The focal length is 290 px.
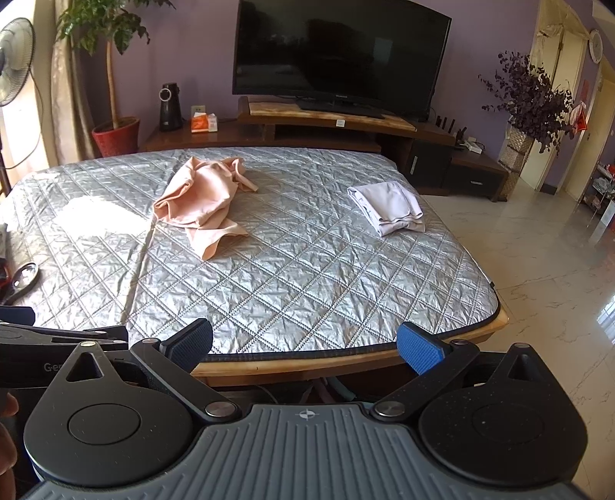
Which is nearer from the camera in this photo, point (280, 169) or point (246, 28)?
point (280, 169)

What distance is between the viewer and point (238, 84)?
1.13m

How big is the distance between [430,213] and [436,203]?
1045 mm

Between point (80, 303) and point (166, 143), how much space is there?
101.5cm

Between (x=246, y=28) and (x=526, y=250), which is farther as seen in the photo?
(x=526, y=250)

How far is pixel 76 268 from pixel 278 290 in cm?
36.1

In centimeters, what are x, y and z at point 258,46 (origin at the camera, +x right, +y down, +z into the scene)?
(-21.7, -94.6, 101.6)

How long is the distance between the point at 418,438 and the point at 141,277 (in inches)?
17.55

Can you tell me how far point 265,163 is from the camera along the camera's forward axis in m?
0.73

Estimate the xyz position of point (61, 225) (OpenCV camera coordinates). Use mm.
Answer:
(-534, -70, 452)

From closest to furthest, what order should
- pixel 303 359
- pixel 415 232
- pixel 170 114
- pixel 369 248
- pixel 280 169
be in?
pixel 303 359
pixel 369 248
pixel 415 232
pixel 280 169
pixel 170 114

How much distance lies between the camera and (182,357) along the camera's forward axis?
0.10 meters

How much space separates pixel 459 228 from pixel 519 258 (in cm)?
41.3

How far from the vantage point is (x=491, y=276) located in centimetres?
114.2

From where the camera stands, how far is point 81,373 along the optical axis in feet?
0.21

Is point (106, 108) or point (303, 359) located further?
point (106, 108)

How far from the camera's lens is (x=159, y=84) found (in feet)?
4.03

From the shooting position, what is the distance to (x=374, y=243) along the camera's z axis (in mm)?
525

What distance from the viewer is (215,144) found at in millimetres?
1160

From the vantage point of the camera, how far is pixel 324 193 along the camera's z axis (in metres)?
0.64

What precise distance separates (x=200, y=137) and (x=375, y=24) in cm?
100.9

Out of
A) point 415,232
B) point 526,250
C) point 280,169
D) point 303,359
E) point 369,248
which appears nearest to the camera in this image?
point 303,359

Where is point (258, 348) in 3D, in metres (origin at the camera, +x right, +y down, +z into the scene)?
(-0.060, 0.111, 0.340)
